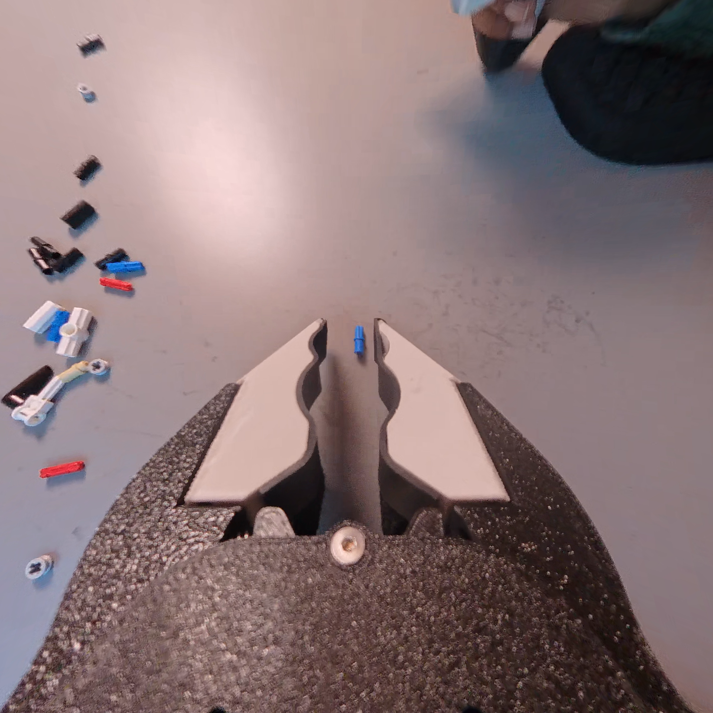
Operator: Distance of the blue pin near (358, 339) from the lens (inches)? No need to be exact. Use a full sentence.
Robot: The depth of the blue pin near (358, 339) is 6 in.
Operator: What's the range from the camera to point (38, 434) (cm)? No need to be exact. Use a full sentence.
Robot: The range from the camera to point (38, 434) is 14 cm.
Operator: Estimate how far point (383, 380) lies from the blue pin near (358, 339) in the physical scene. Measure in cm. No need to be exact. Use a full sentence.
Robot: The 3D distance between the blue pin near (358, 339) and point (383, 380) comes to 5 cm.
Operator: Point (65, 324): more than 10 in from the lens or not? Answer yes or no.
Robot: No
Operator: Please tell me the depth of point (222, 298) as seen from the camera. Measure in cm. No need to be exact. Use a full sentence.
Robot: Looking through the camera, point (222, 298) is about 16 cm away.
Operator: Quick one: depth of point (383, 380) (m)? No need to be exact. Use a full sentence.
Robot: Along the camera's viewing axis, point (383, 380) is 0.11 m out.
